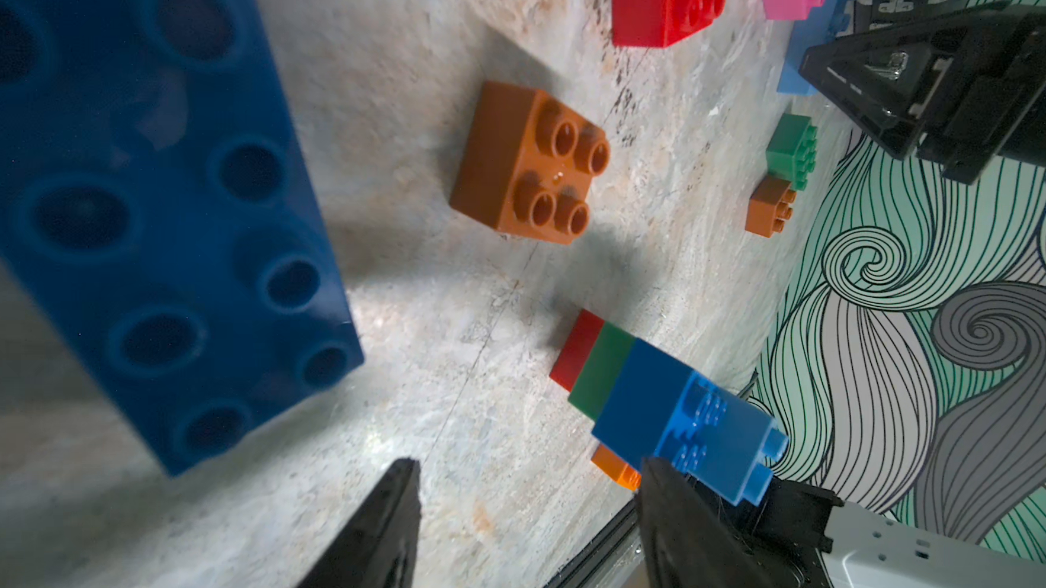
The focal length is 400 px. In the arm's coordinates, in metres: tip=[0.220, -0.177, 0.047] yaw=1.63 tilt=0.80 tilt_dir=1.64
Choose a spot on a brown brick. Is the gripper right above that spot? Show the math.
Brown brick: at (527, 163)
Going straight down, the gripper lands at: (430, 377)
Error right in the image ≈ 0.022 m
Error up in the image ≈ 0.062 m
Image right, in the arm's axes = (cos(yaw), sin(yaw)) = (cos(1.63), sin(1.63)) = (-0.059, 0.998)
Image up, in the arm's axes = (-sin(yaw), cos(yaw)) = (-0.998, -0.059)
Move = error right · image right + error up · image up = 0.022 · (-0.059, 0.998) + 0.062 · (-0.998, -0.059) = (-0.063, 0.018) m
Target = tip + move = (0.220, -0.177) + (-0.063, 0.018) = (0.157, -0.159) m
Distance to move = √((-0.063)² + 0.018²) = 0.066 m
Lined up (within 0.02 m)? 0.066 ≥ 0.02, so no
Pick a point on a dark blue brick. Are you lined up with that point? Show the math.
Dark blue brick: at (121, 190)
Going straight down, the gripper lands at: (430, 377)
Error right in the image ≈ -0.046 m
Error up in the image ≈ 0.074 m
Image right, in the arm's axes = (cos(yaw), sin(yaw)) = (cos(1.63), sin(1.63)) = (-0.059, 0.998)
Image up, in the arm's axes = (-sin(yaw), cos(yaw)) = (-0.998, -0.059)
Move = error right · image right + error up · image up = -0.046 · (-0.059, 0.998) + 0.074 · (-0.998, -0.059) = (-0.071, -0.050) m
Target = tip + move = (0.220, -0.177) + (-0.071, -0.050) = (0.149, -0.227) m
Distance to move = √((-0.071)² + (-0.050)²) = 0.087 m
Lined up (within 0.02 m)? 0.087 ≥ 0.02, so no
